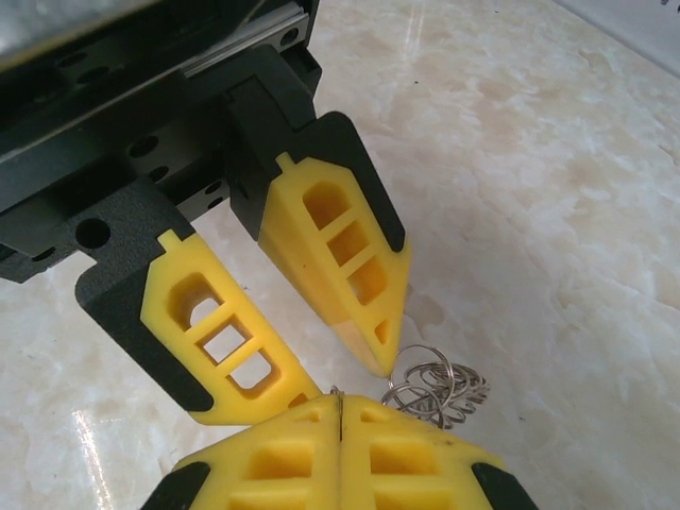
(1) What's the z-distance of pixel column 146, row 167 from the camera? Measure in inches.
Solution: The camera is 3.8 in from pixel column 146, row 167.
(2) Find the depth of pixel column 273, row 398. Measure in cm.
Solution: About 9.9 cm.
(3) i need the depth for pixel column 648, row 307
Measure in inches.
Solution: Roughly 12.2 in from the viewpoint.
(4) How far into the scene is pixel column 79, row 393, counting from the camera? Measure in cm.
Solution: 26.2 cm from the camera.
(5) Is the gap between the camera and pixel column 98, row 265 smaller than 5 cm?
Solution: No.
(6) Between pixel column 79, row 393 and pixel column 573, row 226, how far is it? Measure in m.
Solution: Roughly 0.387 m in a straight line.
